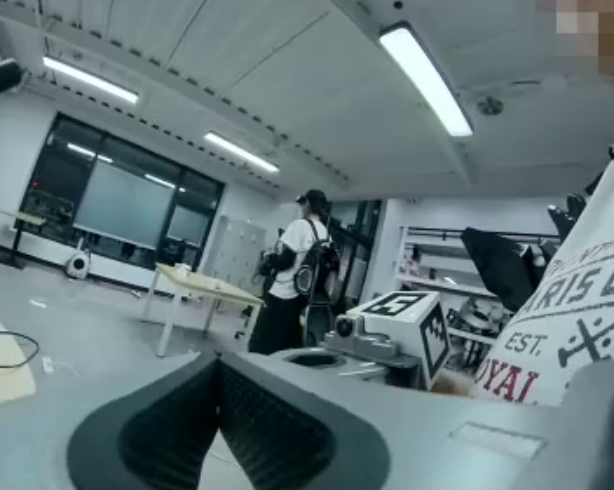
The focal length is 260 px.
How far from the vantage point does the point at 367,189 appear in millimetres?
4141

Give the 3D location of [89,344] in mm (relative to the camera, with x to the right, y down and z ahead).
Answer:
(-1709, 892, 1608)

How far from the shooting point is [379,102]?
2365 mm

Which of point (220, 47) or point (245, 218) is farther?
point (245, 218)

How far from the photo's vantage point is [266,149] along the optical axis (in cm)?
370.6

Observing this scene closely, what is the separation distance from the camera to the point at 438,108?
1.799m

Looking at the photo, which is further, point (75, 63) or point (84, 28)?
point (75, 63)

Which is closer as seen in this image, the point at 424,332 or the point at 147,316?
the point at 424,332

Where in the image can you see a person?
(300,278)

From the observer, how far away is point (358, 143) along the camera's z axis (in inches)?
124.38

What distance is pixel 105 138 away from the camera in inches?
128.06

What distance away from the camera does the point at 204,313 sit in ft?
13.162

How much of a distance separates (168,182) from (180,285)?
2.810 meters

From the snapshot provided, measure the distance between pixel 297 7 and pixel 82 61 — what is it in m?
2.691

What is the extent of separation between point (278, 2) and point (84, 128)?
3753 mm

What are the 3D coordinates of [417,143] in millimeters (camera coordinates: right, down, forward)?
(1254, -1062, 2868)

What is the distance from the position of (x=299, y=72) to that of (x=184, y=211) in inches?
128.46

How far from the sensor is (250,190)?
5.063m
